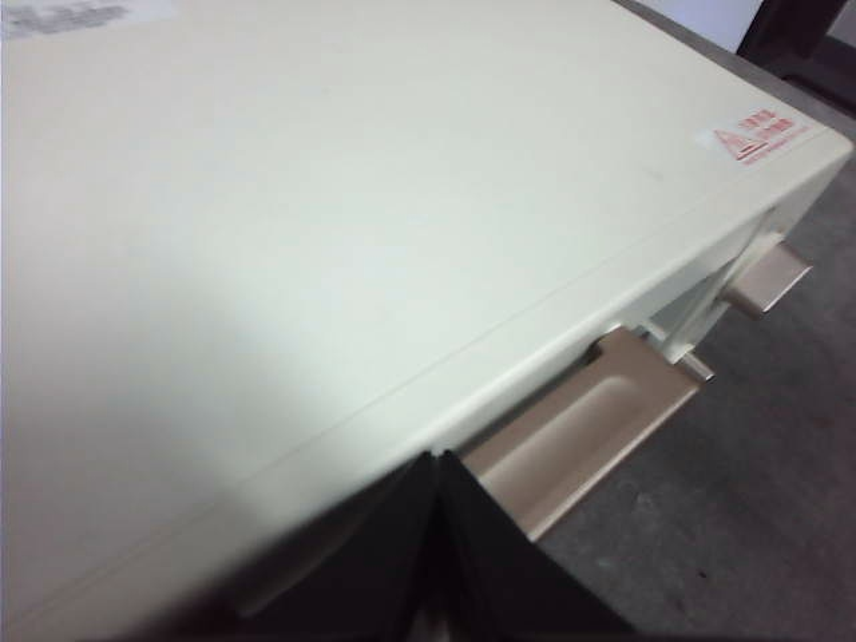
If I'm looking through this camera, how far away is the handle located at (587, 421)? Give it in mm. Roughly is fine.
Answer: Roughly 147 millimetres
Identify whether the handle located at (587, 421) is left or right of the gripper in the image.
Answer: Right
